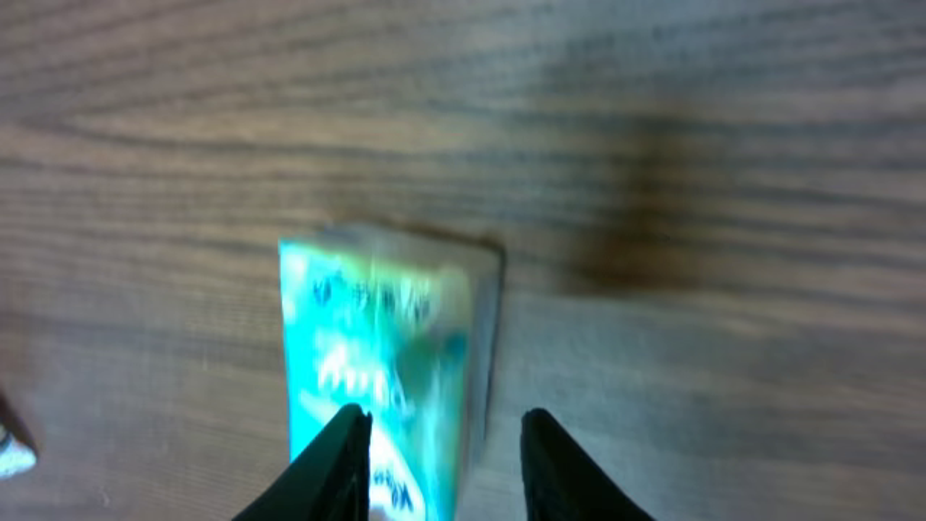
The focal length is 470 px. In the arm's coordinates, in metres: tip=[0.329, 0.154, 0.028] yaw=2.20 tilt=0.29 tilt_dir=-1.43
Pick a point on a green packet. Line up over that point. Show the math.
Green packet: pixel (387, 290)
Going straight down, the gripper lands at: (483, 369)
Offset right in the picture ~ -0.021 m
Offset up in the picture ~ 0.024 m
Picture right, in the arm's axes = (cos(yaw), sin(yaw)) = (cos(2.20), sin(2.20)) = (-0.589, 0.808)
Picture up, in the arm's axes = (-sin(yaw), cos(yaw)) = (-0.808, -0.589)
Move = offset right * picture right + offset up * picture up = -0.021 * (-0.589, 0.808) + 0.024 * (-0.808, -0.589) = (-0.007, -0.031) m
Target = tip + move = (0.329, 0.154) + (-0.007, -0.031) = (0.322, 0.123) m
Length of the move = sqrt((-0.007)**2 + (-0.031)**2) = 0.032 m
Lined up to begin with (within 0.02 m)? 0.032 >= 0.02, so no
